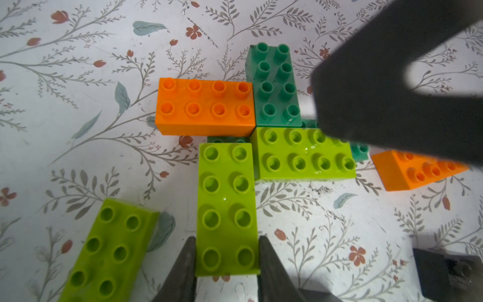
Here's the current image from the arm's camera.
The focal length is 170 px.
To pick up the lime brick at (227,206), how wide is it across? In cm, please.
2.9 cm
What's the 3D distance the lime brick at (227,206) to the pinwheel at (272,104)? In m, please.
0.068 m
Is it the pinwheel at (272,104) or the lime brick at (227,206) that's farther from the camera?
the pinwheel
